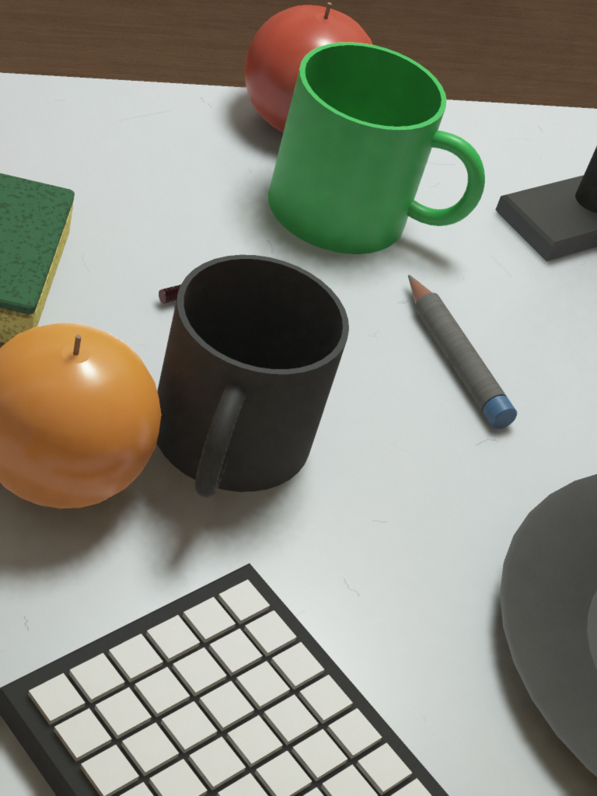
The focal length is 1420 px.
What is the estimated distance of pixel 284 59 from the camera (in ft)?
2.789

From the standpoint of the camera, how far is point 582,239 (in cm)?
87.1

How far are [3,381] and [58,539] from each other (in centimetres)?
7.9

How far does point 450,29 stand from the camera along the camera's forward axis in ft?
8.233

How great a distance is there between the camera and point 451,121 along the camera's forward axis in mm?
956

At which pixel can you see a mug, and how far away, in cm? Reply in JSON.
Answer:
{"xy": [359, 162], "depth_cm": 78.5}

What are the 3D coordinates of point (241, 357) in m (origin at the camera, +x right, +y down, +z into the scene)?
(-0.029, -0.020, 0.727)

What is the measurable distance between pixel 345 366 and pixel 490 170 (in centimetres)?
23.1

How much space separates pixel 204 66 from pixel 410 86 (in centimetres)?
147.8

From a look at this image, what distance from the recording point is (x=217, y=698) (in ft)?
1.900

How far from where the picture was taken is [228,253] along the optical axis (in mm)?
808

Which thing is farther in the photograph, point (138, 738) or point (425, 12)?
point (425, 12)

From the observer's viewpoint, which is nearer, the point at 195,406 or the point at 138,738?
the point at 138,738

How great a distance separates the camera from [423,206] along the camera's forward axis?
0.836 metres

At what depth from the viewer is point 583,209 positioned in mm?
890

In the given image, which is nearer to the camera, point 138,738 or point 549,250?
point 138,738

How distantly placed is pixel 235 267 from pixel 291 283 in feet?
0.092

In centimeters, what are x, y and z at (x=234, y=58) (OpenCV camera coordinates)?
(-10.3, -54.6, 229.0)
